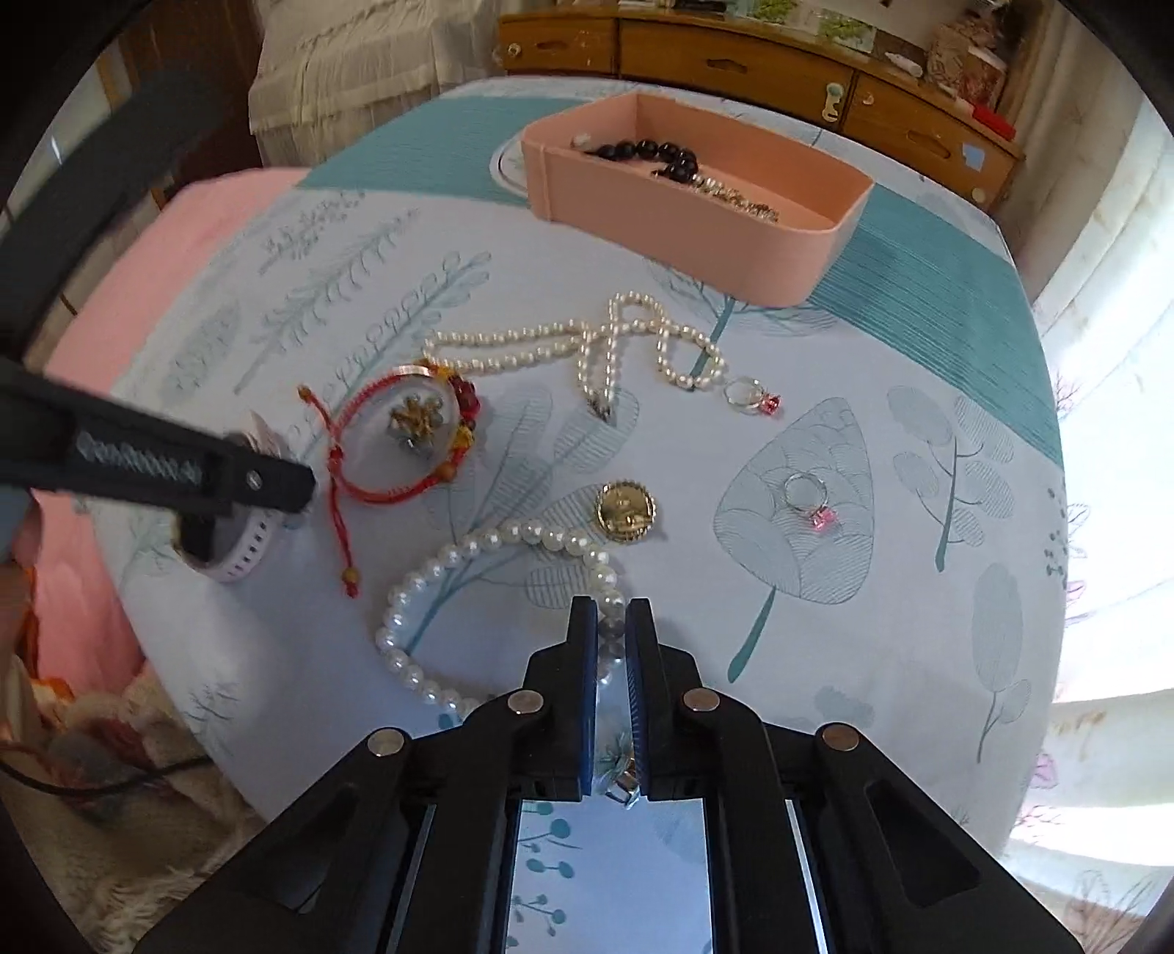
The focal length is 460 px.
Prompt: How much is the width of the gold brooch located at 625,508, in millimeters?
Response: About 23mm

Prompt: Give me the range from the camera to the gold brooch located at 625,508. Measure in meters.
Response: About 0.180m

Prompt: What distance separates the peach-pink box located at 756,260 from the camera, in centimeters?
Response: About 19.8cm

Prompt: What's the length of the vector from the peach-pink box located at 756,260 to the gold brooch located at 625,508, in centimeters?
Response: About 14.3cm

